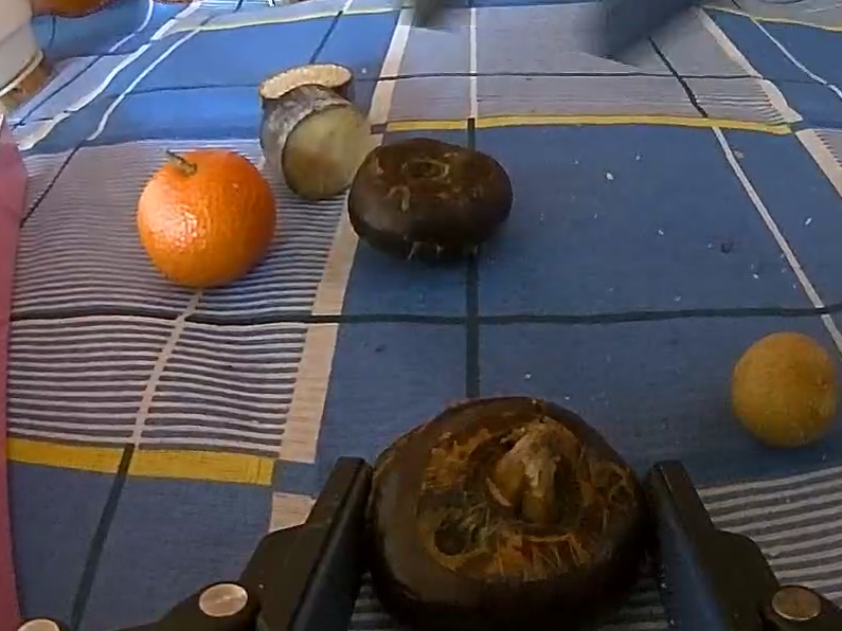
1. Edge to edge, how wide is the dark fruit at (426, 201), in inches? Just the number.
1.7
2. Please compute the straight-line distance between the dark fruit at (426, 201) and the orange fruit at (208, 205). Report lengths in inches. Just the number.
2.3
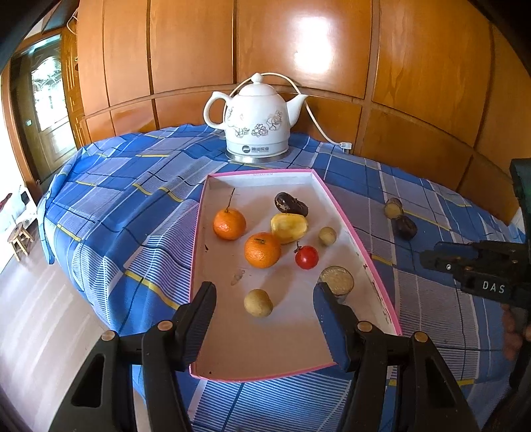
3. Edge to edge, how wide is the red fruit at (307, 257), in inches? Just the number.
1.0
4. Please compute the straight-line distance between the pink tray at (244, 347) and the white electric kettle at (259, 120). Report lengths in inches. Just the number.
15.1
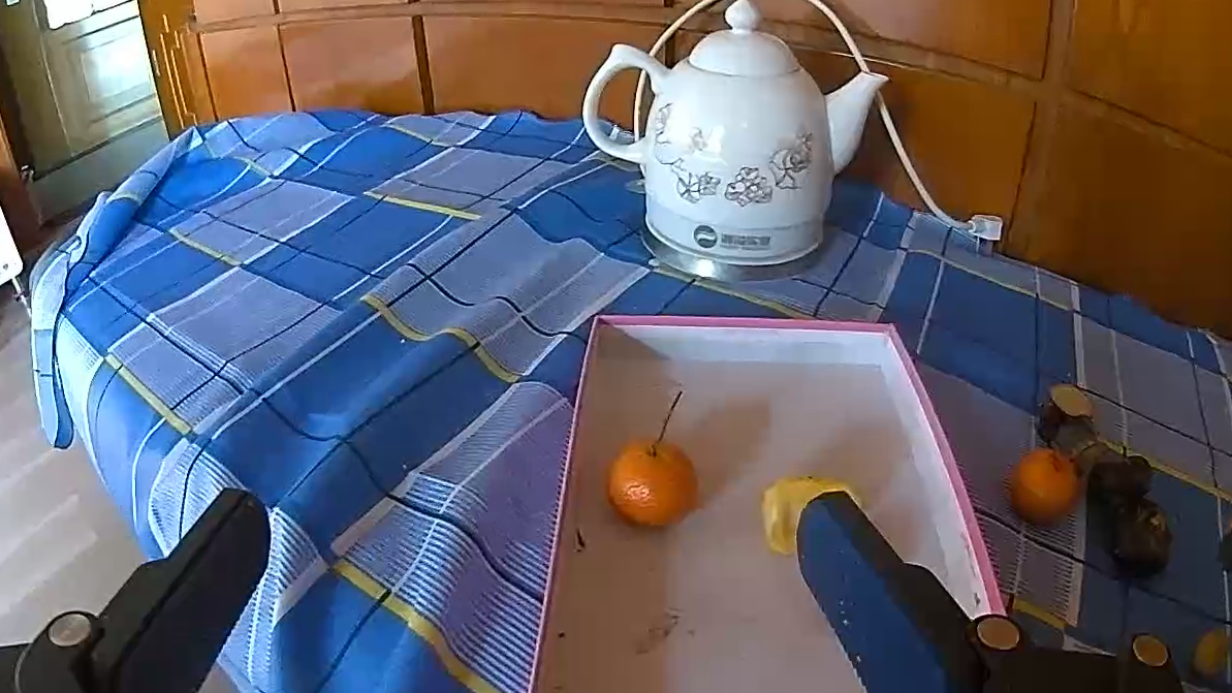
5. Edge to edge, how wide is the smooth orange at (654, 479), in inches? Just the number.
1.6
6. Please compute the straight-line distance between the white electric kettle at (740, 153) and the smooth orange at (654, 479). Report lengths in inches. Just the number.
9.8
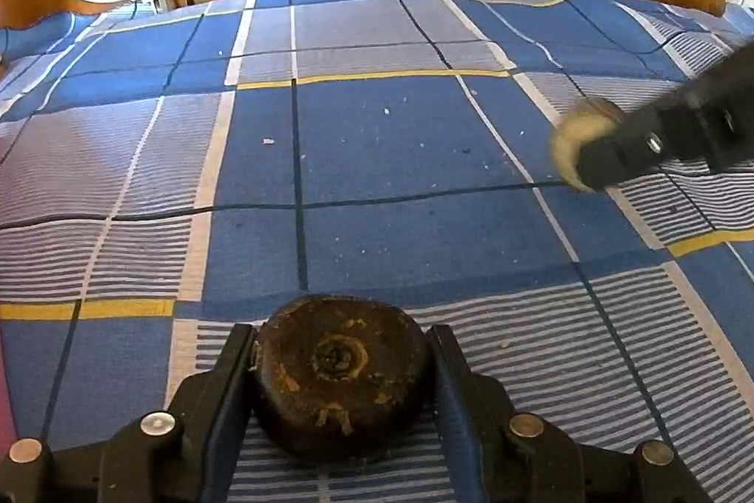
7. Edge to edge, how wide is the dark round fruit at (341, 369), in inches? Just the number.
1.5
